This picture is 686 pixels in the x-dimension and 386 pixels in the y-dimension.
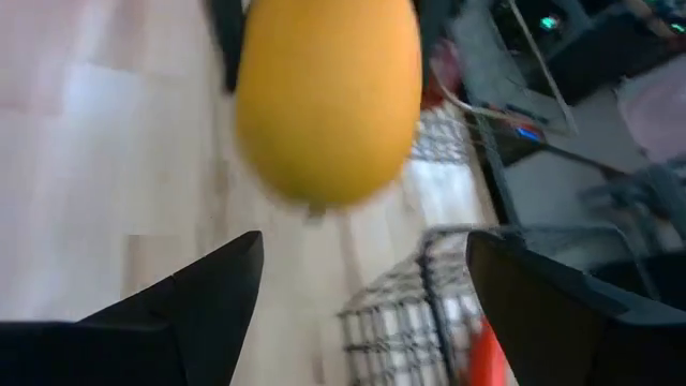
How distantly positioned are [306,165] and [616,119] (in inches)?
191.05

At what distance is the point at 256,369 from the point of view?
0.234 meters

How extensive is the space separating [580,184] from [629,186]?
1.084 ft

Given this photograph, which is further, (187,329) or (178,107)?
(178,107)

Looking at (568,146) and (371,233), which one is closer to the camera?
(371,233)

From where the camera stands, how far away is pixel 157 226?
0.771 ft

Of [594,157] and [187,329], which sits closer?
[187,329]

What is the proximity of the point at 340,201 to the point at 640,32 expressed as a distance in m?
3.603

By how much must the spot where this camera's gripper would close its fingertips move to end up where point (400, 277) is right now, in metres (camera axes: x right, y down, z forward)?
(0.044, 0.063, 0.223)

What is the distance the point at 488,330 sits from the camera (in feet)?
1.103

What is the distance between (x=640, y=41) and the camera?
8.838 ft

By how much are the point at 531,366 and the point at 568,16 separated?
3.461m

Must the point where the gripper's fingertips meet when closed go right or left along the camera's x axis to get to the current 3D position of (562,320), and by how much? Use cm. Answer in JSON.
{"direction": "right", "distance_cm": 3.3}

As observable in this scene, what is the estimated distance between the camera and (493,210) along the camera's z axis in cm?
45.8

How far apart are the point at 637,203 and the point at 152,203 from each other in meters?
2.987

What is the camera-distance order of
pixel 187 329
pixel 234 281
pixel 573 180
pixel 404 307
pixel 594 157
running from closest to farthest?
1. pixel 187 329
2. pixel 234 281
3. pixel 404 307
4. pixel 573 180
5. pixel 594 157

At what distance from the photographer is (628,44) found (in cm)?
270.8

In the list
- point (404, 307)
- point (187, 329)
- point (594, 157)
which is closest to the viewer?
point (187, 329)

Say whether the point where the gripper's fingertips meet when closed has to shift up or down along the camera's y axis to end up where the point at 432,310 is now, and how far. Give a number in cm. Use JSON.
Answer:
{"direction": "down", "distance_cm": 4.1}

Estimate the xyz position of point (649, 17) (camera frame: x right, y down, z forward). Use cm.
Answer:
(226.0, -127.8, 255.8)

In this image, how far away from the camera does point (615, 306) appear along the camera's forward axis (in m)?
0.062

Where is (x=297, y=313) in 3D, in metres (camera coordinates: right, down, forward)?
(-0.034, 0.092, 0.264)

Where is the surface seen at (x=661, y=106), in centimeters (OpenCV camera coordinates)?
(310.9, -82.3, 337.1)

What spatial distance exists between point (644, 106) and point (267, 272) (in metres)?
4.536

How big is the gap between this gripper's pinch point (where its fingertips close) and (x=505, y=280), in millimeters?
37

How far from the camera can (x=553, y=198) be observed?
7.587 feet

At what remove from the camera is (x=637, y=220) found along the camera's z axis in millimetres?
2367
